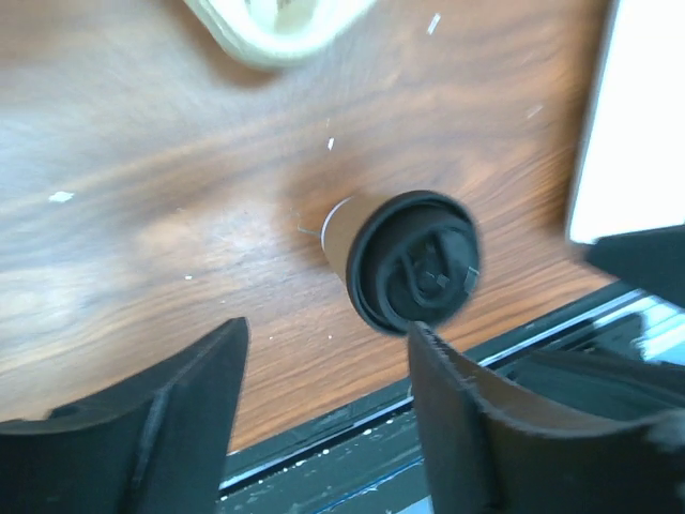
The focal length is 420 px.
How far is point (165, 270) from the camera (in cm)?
28.5
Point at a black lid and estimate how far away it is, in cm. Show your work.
Pixel: (414, 261)
Endpoints: (347, 279), (476, 244)
Apparent size = sqrt((476 - 347)**2 + (279 - 244)**2) = 134 px
True size ~ 8.0 cm
Depth = focal length * true size / apparent size = 420 * 8.0 / 134 = 25.1 cm
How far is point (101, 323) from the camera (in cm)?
27.8
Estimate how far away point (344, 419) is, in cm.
37.9
